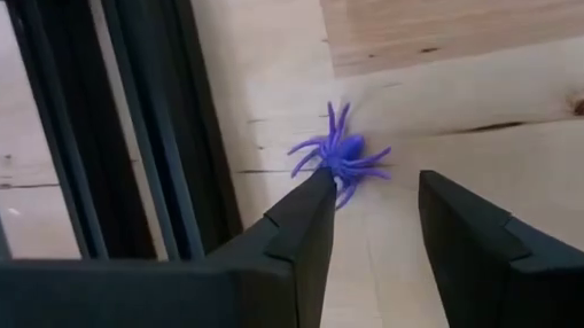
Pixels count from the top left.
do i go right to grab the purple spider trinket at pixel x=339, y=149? no
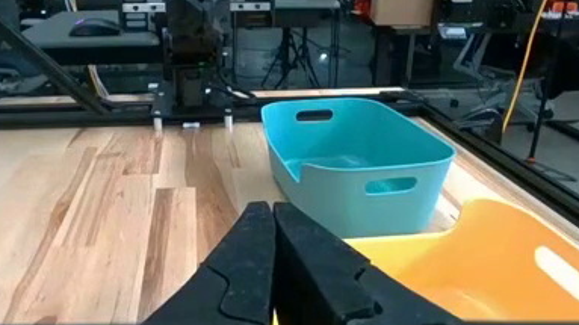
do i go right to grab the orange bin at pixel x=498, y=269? yes
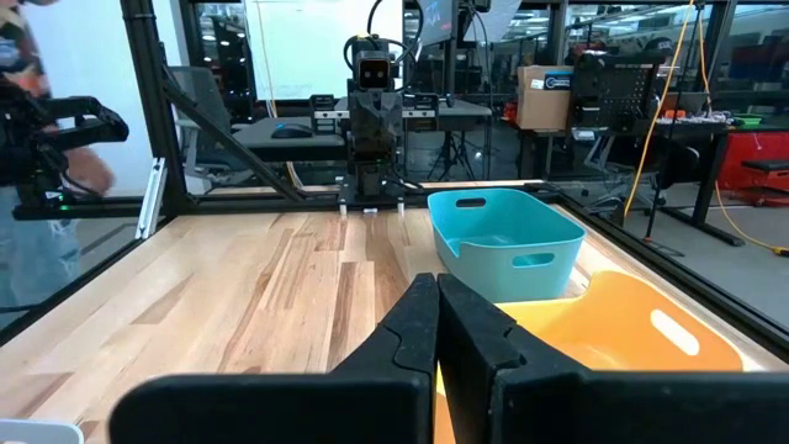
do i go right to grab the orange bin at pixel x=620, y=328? yes
